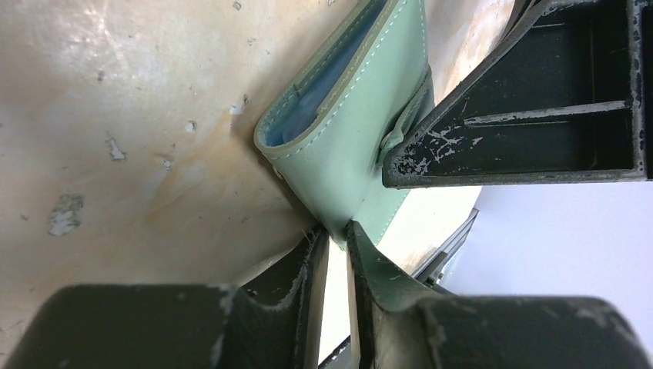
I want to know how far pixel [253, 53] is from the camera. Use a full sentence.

Pixel [253, 53] is at a depth of 7.9 cm.

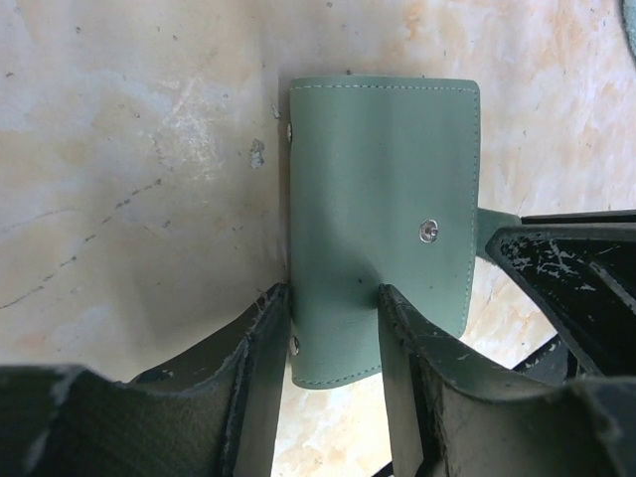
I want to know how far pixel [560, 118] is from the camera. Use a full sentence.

Pixel [560, 118] is at a depth of 25.3 cm.

